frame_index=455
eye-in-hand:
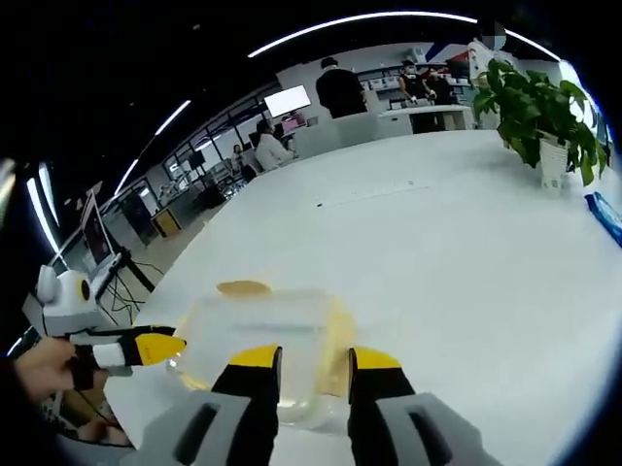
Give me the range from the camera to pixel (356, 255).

28.4 cm.

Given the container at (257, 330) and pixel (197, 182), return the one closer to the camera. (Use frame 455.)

The container at (257, 330).

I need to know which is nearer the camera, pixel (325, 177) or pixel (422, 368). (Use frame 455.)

Pixel (422, 368).

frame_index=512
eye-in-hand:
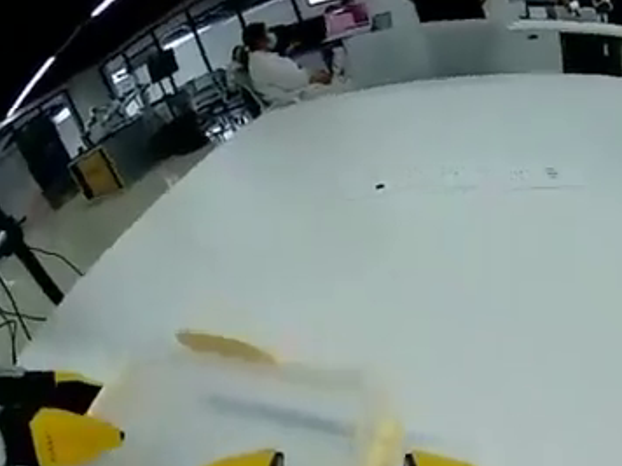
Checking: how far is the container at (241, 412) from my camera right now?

23.9 cm.

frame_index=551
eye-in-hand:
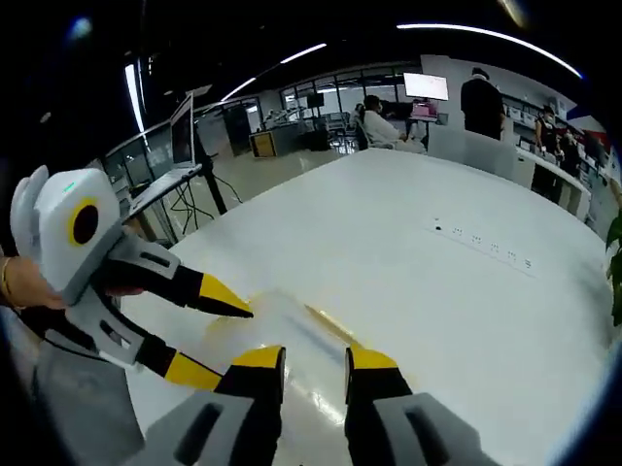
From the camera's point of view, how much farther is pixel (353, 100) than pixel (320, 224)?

353.2 cm.

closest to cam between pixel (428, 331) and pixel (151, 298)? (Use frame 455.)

Pixel (428, 331).

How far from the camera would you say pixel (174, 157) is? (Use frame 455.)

439.2 cm.

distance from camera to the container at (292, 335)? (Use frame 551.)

23.0 cm.

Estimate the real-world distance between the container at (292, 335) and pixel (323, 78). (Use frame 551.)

579.1 cm.

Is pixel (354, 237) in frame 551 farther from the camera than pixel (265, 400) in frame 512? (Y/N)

Y.

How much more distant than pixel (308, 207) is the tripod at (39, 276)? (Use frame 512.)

22.9 cm.

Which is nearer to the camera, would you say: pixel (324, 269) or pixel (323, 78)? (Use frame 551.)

Pixel (324, 269).

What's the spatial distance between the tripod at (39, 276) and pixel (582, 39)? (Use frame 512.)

361.8 cm.

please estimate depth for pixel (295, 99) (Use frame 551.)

456.3 cm.

